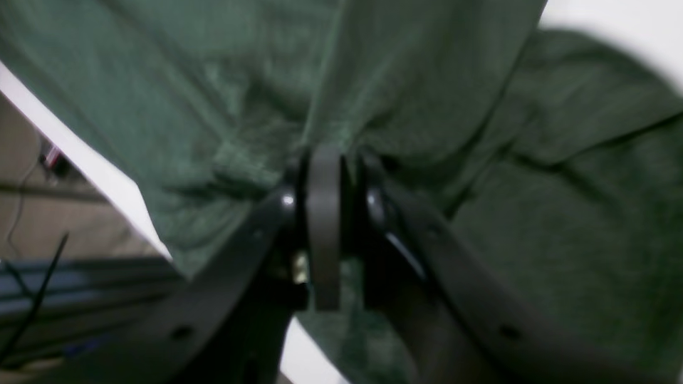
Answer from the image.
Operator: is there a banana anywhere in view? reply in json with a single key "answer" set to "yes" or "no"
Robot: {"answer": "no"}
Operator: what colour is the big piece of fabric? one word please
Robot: green
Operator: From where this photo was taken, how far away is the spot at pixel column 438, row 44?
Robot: around 21.6cm
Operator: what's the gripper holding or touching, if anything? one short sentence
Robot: the gripper looks to be touching or pinching some dark green cloth.
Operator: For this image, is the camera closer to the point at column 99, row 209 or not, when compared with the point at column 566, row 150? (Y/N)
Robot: N
